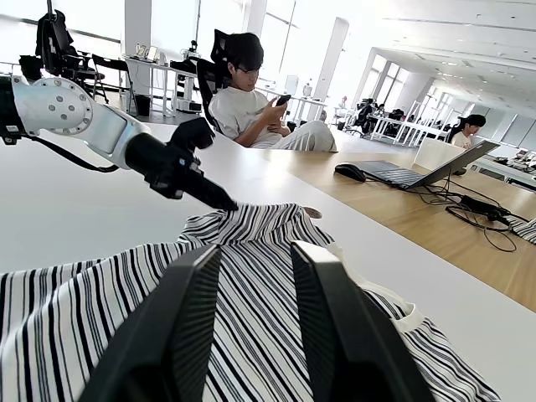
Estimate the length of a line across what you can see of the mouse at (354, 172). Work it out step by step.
Actual size ≈ 9.0 cm
Edge pixels: (336, 165), (365, 176)
Apparent size = √((365 − 336)² + (176 − 165)²) = 31 px
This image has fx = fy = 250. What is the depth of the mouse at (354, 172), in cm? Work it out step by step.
Distance from the camera = focal length × actual size ÷ apparent size = 250 × 9.0 ÷ 31 = 72.6 cm
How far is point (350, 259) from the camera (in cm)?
36.9
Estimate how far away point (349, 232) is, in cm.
44.2
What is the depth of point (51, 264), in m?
0.254
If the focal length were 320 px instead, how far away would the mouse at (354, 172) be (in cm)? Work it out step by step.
Distance from the camera = focal length × actual size ÷ apparent size = 320 × 9.0 ÷ 31 = 92.9 cm
